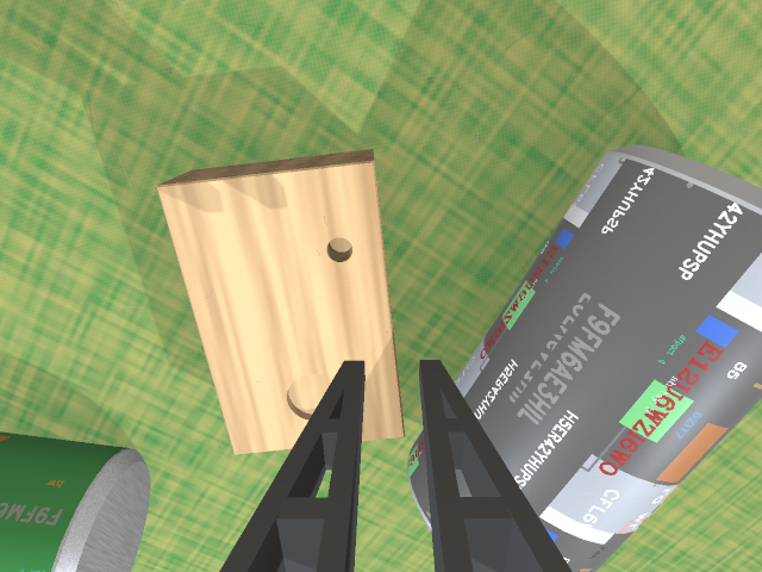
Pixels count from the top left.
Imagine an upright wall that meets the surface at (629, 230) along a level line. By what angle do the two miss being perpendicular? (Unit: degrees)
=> 63
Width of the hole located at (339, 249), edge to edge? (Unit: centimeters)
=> 0.7
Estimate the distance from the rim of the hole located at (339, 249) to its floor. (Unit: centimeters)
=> 0.9
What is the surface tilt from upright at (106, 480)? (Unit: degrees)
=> 1
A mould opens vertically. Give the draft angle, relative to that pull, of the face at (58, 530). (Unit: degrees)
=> 33
